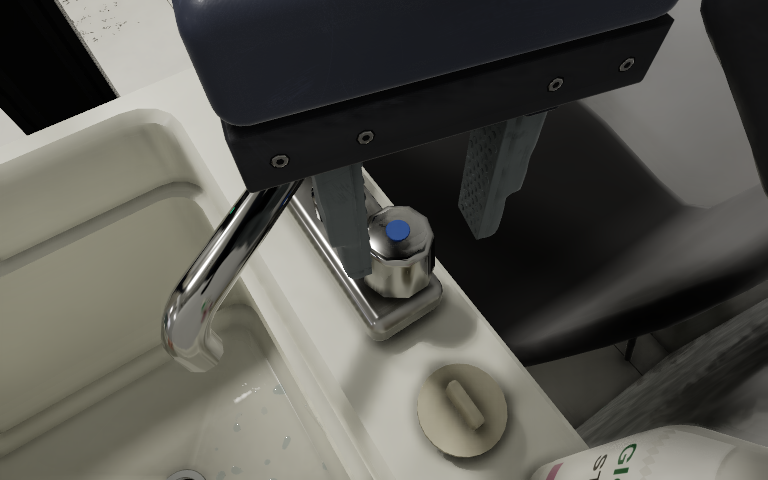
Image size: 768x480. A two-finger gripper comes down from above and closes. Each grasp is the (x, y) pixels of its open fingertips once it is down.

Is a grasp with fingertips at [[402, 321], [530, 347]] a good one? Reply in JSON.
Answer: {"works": false, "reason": "misses"}

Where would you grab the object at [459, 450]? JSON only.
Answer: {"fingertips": [[407, 372], [517, 454]]}

